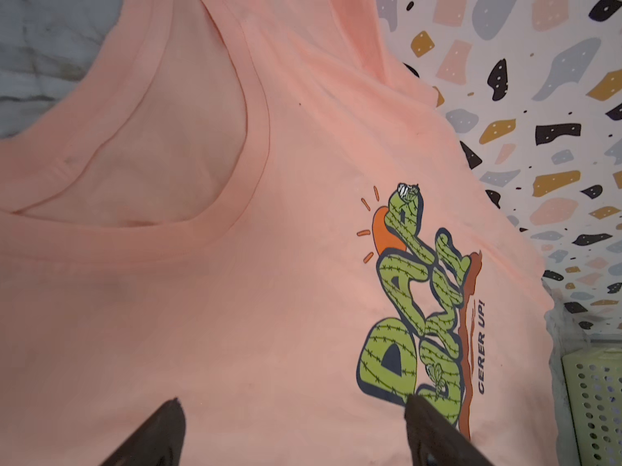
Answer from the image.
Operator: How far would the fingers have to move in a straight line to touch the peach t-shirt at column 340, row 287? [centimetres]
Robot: 12.9
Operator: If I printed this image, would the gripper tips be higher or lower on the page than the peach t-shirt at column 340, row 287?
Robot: lower
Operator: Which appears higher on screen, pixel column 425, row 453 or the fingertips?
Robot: the fingertips
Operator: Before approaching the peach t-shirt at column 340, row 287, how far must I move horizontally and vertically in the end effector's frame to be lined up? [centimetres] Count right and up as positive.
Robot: 3.7, -2.8
